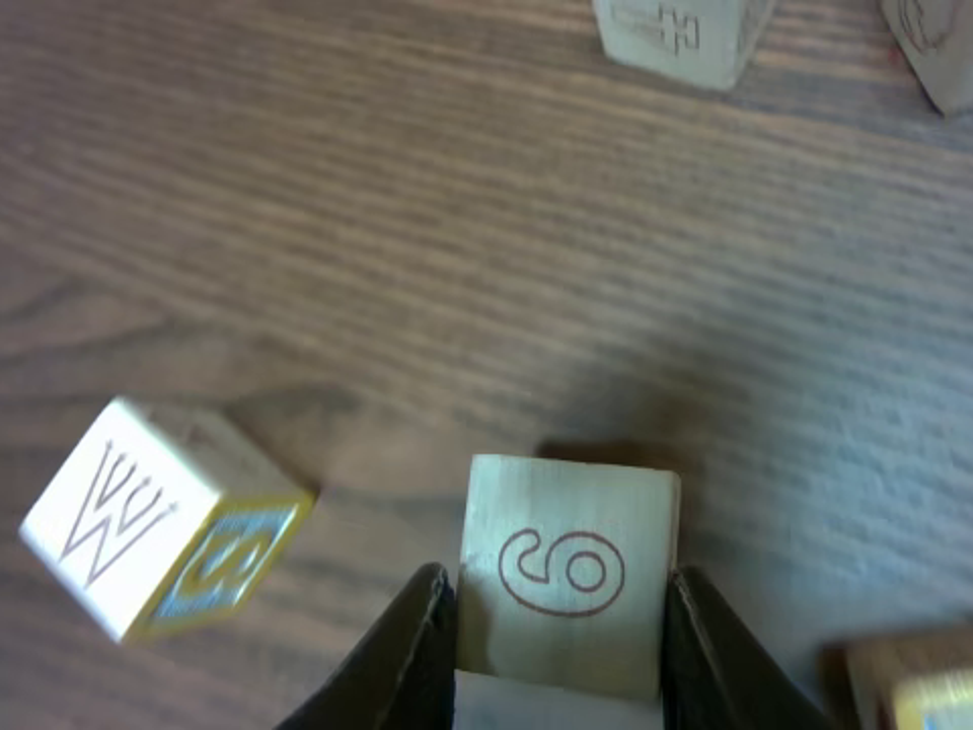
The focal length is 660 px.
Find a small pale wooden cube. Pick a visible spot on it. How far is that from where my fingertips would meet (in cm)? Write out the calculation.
Where the fingertips would meet: at (556, 604), depth: about 9.5 cm
Small pale wooden cube: at (169, 509), depth: about 10.9 cm
Ahead = object depth - fingertip depth = 10.9 - 9.5 = 1.4 cm
Right of the fingertips: about -6.5 cm
Down from the fingertips: about -1.0 cm
Distance = sqrt(ahead^2 + right^2 + down^2) = sqrt(1.4^2 + (-6.5)^2 + (-1.0)^2) = 6.7 cm
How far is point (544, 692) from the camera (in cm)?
11.9
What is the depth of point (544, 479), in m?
0.094
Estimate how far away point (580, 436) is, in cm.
12.7
